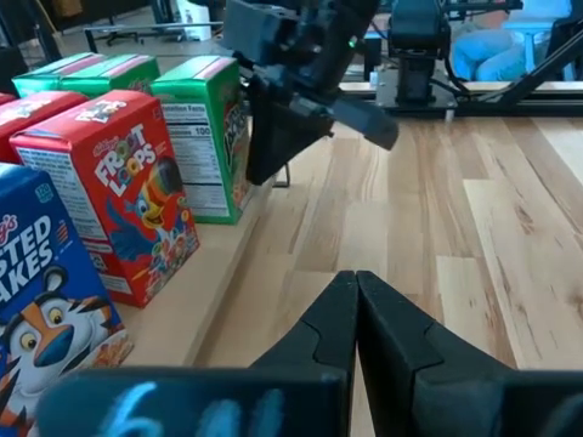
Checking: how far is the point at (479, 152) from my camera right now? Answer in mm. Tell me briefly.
508mm.
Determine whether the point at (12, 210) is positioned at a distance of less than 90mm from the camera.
no
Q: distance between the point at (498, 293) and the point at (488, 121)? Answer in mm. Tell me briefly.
Just about 376mm.
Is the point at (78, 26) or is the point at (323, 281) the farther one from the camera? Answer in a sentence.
The point at (78, 26) sits farther back.
